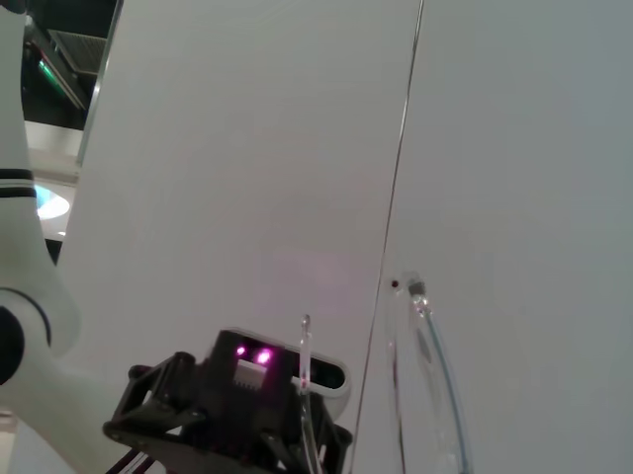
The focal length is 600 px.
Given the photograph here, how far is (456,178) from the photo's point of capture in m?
0.804

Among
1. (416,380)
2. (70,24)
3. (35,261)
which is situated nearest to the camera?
(35,261)

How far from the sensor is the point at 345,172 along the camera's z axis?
79.7 cm

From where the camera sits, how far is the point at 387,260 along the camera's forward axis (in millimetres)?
784

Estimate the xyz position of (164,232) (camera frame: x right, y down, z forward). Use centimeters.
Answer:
(-20.2, -0.7, 76.5)

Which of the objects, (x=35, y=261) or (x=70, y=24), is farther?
(x=70, y=24)

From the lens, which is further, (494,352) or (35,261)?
(494,352)

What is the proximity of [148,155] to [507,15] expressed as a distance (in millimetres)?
521

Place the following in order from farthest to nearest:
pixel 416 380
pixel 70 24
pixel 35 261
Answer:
pixel 70 24 → pixel 416 380 → pixel 35 261

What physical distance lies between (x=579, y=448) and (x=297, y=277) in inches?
16.21

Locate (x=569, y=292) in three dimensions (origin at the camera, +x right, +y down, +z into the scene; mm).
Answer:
(319, 71, 784)

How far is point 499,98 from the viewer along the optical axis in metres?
0.817

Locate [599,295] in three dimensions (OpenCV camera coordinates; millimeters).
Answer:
(357, 74, 780)

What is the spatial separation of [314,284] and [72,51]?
12.120ft

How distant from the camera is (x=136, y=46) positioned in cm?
80.0

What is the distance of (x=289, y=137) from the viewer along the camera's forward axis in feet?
2.616

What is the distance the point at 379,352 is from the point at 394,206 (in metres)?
0.191

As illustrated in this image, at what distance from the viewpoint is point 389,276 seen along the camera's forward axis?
2.560 ft

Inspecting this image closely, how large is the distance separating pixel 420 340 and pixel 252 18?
48.5cm

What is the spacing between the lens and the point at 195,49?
0.804 m

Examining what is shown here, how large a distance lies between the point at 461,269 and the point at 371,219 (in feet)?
0.442

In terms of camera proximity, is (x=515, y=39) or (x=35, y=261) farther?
(x=515, y=39)

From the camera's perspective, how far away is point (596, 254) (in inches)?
30.99
